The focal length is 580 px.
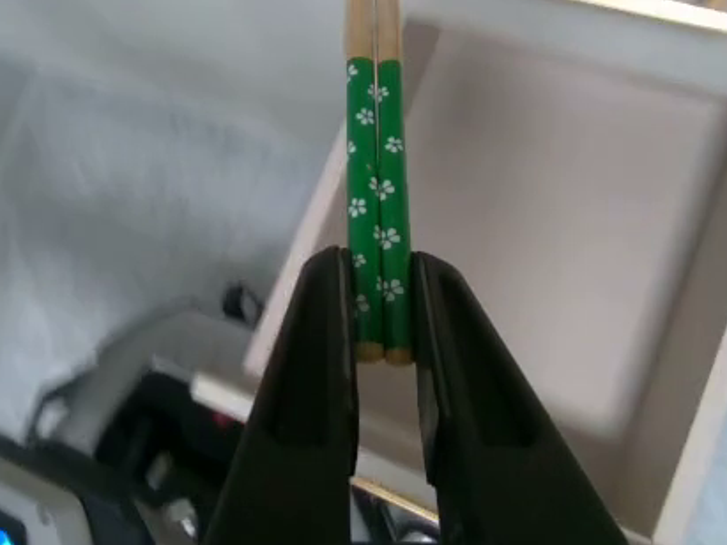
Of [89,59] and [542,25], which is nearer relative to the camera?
[542,25]

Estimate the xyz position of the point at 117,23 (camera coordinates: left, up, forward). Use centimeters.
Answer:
(27.5, 27.8, 63.7)

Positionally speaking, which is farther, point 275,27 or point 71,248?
point 71,248

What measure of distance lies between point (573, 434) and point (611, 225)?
213 mm

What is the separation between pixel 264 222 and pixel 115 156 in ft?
1.124

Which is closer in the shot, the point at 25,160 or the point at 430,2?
the point at 430,2

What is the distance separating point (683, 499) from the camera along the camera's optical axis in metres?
0.424

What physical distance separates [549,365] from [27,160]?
42.87 inches

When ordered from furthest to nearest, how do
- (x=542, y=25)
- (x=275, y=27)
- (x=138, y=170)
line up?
(x=138, y=170), (x=275, y=27), (x=542, y=25)

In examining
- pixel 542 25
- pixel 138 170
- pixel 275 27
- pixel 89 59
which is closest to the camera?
pixel 542 25

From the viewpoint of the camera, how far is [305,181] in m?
1.039

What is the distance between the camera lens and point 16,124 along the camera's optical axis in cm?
114.8

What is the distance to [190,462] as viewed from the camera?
0.807 metres

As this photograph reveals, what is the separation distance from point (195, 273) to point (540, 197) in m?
0.672

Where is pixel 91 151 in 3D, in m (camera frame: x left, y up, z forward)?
(0.542, 0.241, 1.126)

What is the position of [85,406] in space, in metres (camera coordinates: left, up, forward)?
(0.393, -0.189, 0.793)

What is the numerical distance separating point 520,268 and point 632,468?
214 mm

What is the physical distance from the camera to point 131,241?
1090mm

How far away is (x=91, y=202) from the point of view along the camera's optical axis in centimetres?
111.4

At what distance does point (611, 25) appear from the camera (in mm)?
341

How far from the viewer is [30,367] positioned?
43.77 inches

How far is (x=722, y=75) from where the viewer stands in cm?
34.4

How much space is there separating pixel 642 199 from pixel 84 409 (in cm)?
75.2
